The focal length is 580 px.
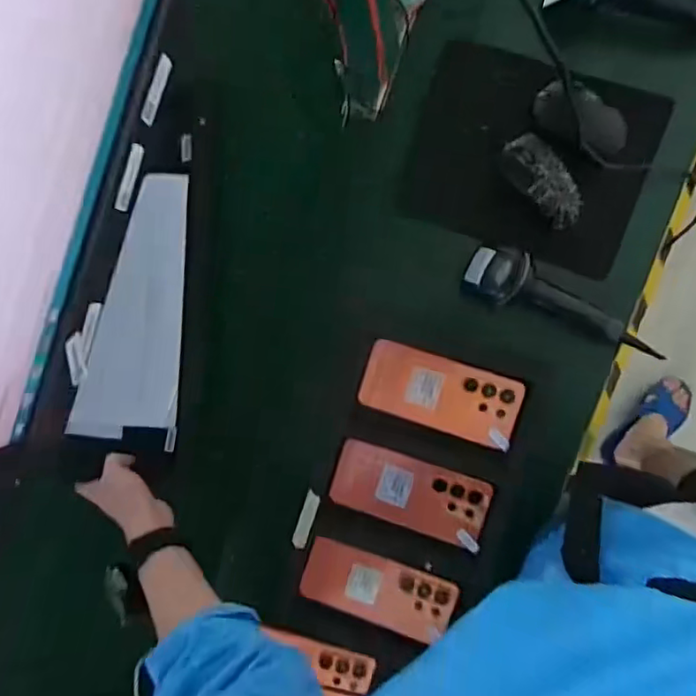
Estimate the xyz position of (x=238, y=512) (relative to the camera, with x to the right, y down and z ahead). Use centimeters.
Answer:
(-12.5, 18.9, 66.0)

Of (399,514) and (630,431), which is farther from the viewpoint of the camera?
(630,431)

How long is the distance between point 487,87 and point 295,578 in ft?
1.93

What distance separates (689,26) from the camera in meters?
0.62

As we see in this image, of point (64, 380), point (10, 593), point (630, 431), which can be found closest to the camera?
point (64, 380)

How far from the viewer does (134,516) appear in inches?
24.13

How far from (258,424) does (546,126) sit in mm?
460

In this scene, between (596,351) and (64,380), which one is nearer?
(64,380)

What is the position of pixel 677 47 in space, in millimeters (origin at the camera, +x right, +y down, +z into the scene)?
(356, -326, 624)

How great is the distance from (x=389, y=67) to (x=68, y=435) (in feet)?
1.80

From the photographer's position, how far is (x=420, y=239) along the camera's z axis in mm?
671

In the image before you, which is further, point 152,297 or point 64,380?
point 152,297

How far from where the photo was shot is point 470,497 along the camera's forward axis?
628 millimetres

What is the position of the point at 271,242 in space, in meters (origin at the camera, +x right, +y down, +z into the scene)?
(-0.089, -0.123, 0.670)

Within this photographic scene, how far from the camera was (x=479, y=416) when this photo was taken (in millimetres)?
626

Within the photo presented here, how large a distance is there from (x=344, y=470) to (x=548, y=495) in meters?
0.22

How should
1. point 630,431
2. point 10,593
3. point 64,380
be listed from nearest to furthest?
point 64,380 → point 10,593 → point 630,431

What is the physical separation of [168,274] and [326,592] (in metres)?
0.41

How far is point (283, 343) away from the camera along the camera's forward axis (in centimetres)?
67.3

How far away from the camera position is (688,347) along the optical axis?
4.442ft

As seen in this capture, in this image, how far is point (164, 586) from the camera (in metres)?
0.56

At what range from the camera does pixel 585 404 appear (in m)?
0.63

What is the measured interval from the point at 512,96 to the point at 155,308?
1.539 ft
